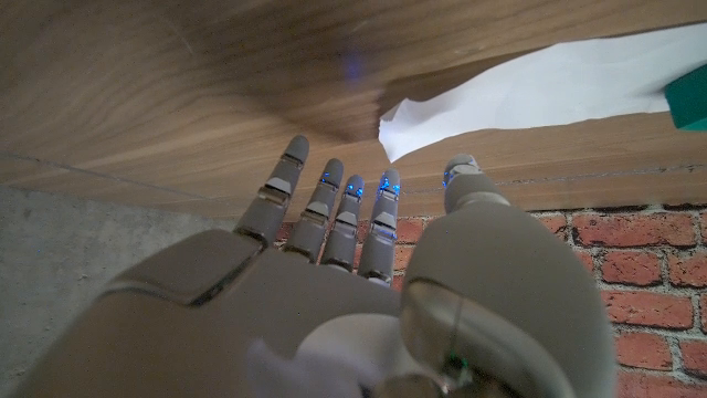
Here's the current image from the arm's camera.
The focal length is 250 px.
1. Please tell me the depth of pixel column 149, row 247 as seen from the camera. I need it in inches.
21.9 inches
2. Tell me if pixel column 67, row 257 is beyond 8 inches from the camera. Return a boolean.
true
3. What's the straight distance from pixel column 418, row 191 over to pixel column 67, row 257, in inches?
24.4 inches
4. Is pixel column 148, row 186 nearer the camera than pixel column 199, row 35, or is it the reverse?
pixel column 199, row 35
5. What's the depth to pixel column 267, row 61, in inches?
4.9 inches
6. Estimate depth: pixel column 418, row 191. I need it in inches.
15.1 inches
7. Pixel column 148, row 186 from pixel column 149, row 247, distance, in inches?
11.1 inches
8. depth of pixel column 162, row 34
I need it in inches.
4.3 inches
